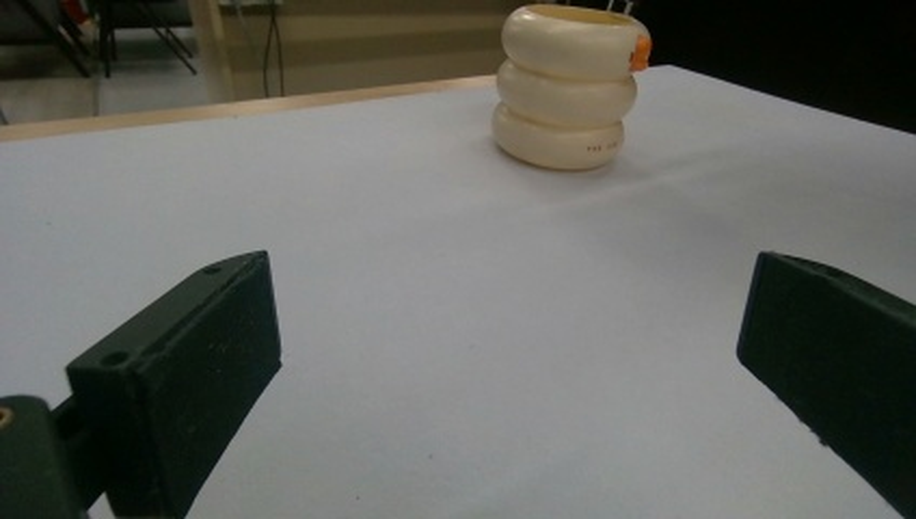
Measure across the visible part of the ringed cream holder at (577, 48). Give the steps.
Actual size ≈ 9.5 cm
Edges: (498, 79), (633, 97)
Size in the image = √((633 - 498)² + (97 - 79)²) = 136 px
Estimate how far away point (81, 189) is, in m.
0.276
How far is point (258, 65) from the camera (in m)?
1.418
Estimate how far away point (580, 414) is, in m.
0.176
